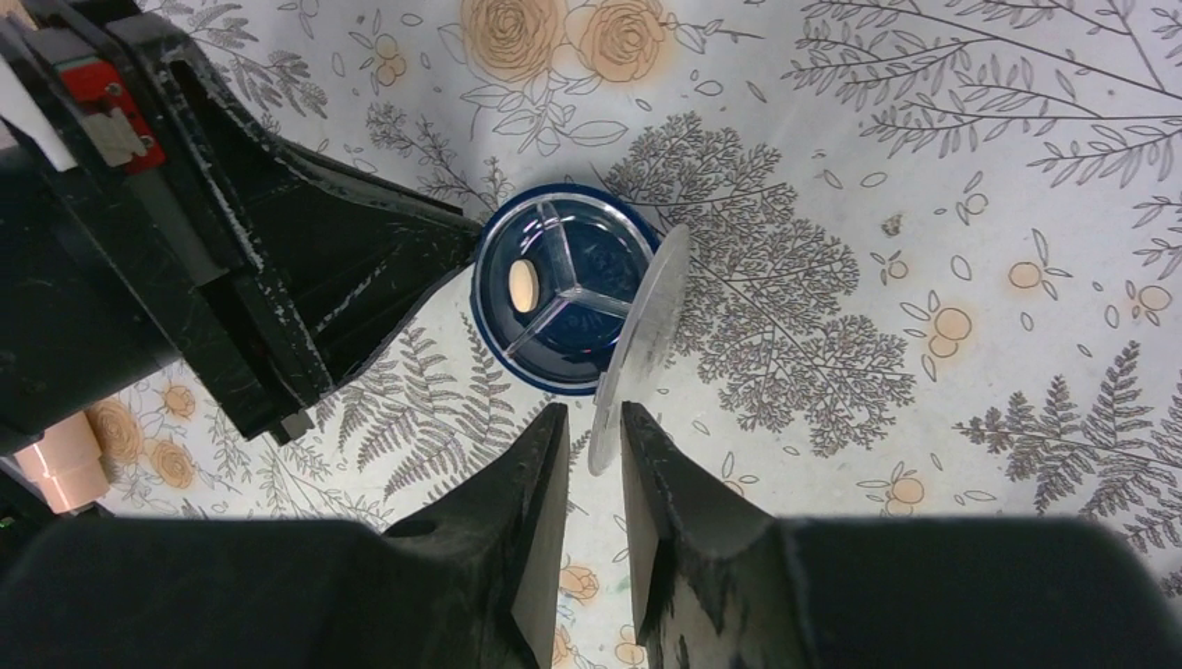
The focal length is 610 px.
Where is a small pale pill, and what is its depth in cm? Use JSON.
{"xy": [523, 275], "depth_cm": 21.7}
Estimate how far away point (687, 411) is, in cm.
22.4
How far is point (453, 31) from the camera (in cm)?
21.5
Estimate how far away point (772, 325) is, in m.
0.208
